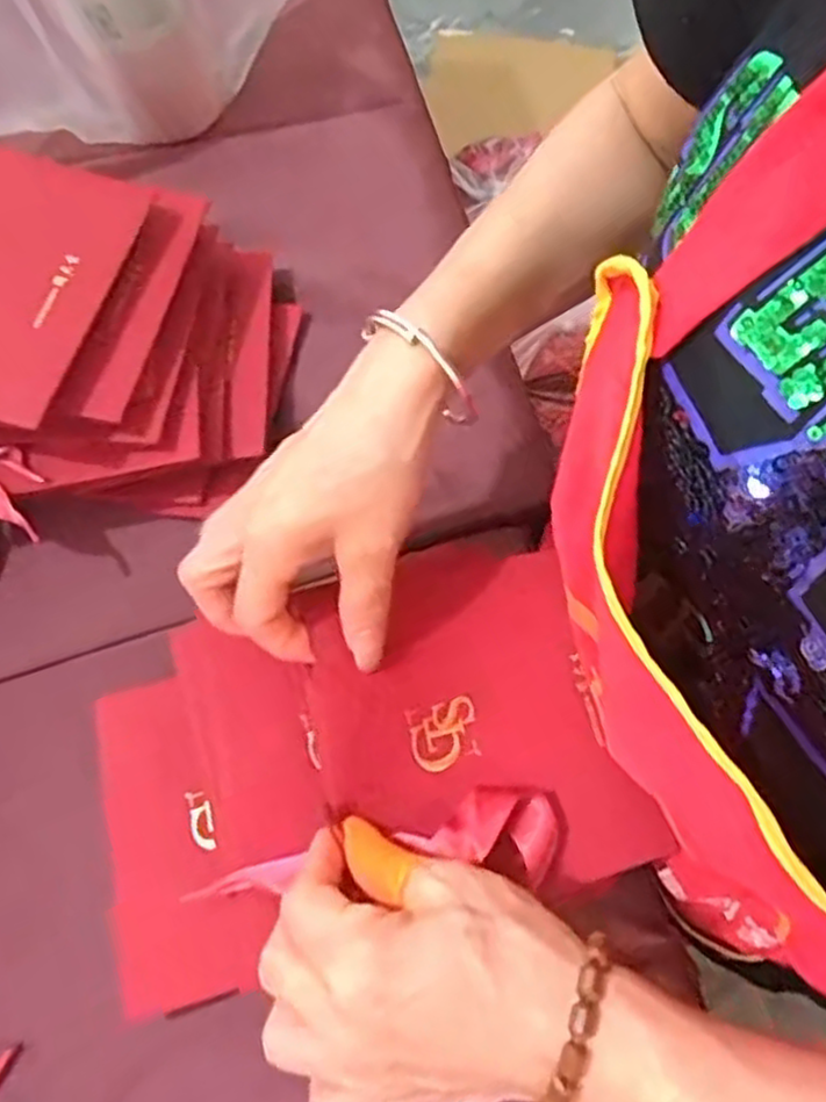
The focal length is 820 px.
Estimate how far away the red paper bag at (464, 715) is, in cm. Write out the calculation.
Opposite edges: (327, 816), (661, 816)
Actual span ≈ 14.2 cm
Span in the image = 661 − 327 = 334 px
Depth = focal length × actual span / span in the image = 820 × 14.2 / 334 = 34.9 cm
